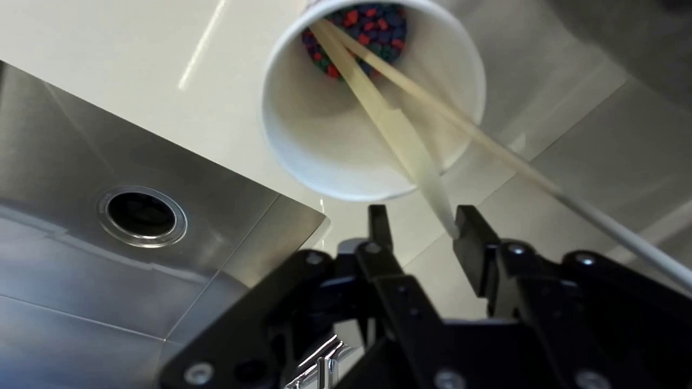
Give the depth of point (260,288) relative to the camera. approximately 105 millimeters
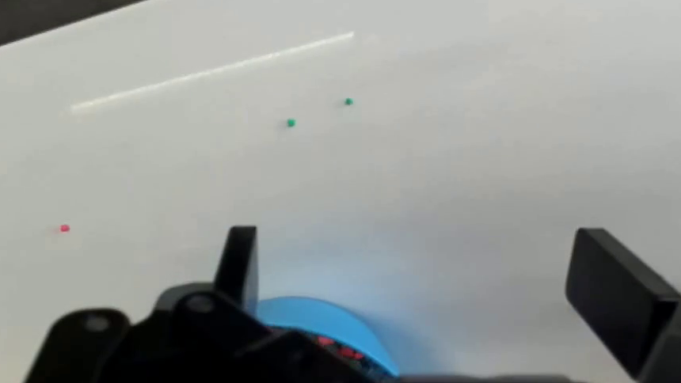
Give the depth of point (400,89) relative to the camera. approximately 308 millimeters
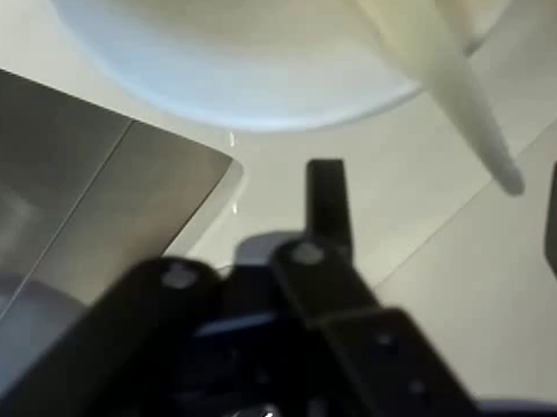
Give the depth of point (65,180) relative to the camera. approximately 564 millimeters
